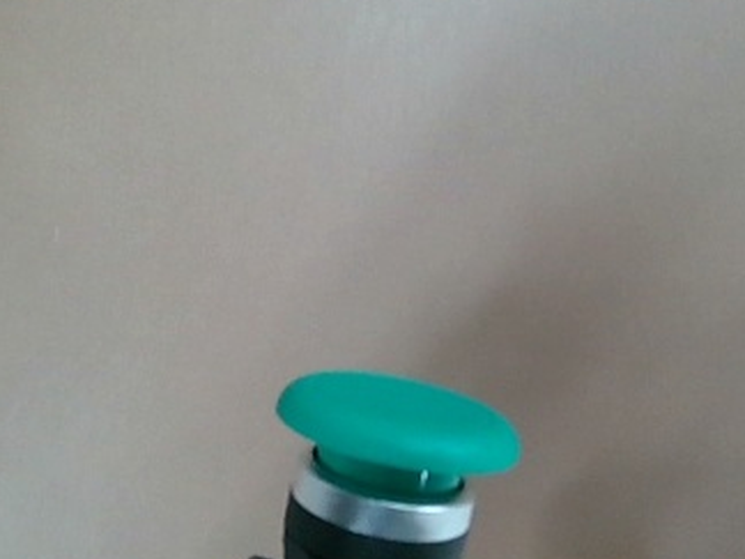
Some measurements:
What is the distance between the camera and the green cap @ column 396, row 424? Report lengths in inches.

5.4 inches

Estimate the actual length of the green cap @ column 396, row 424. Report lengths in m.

0.039 meters

